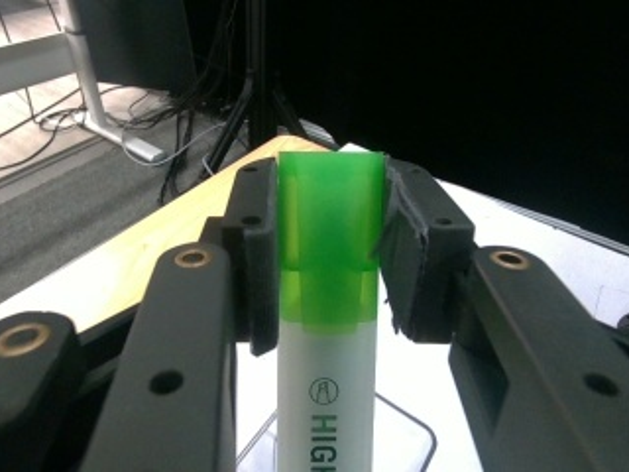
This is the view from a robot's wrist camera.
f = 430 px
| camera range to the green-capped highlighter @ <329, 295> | 10.7 centimetres |
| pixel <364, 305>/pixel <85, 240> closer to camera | pixel <364, 305> |
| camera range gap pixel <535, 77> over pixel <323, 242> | 82.6 centimetres |
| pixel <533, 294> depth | 7.2 centimetres |
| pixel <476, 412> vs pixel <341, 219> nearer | pixel <476, 412> |
